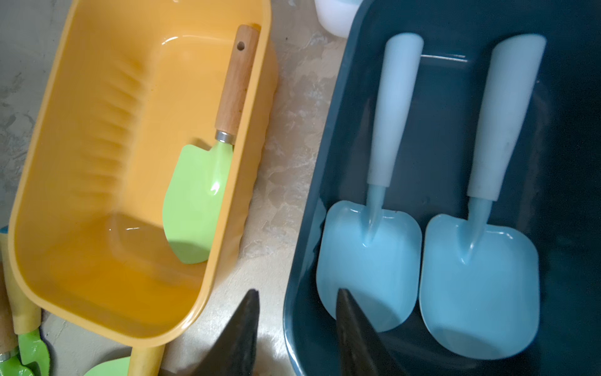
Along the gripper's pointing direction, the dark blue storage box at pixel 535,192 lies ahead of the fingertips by 0.073 m.
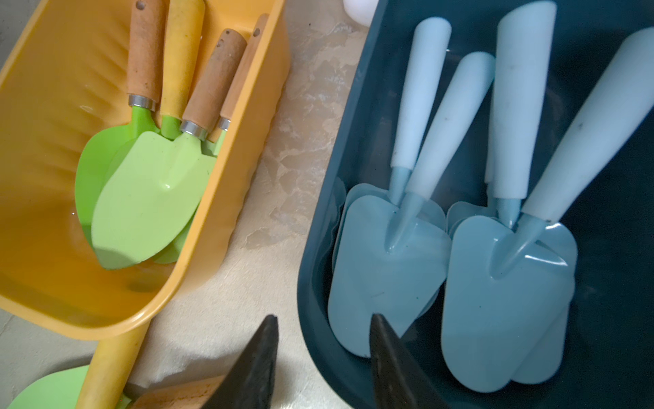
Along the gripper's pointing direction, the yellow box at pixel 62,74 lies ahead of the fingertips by 0.123 m.
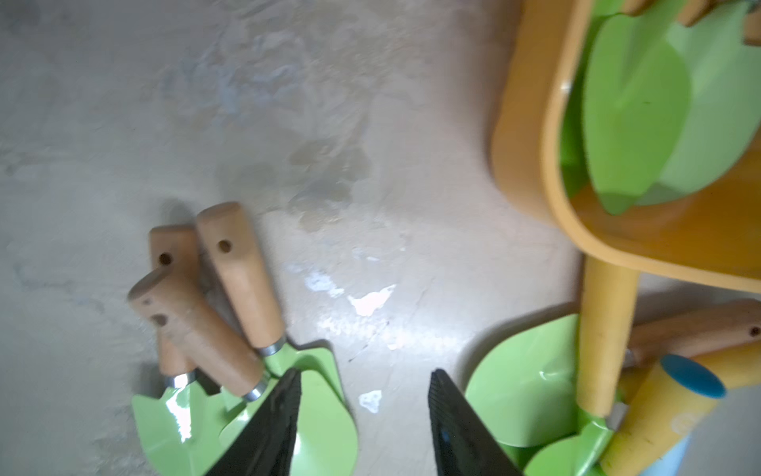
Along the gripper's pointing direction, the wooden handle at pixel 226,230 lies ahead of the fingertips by 0.053 m.
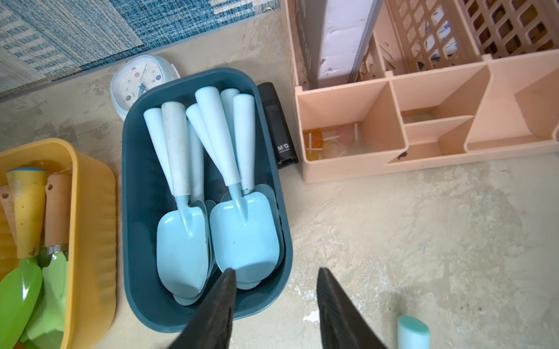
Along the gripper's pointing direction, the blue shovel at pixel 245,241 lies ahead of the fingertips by 0.103 m.
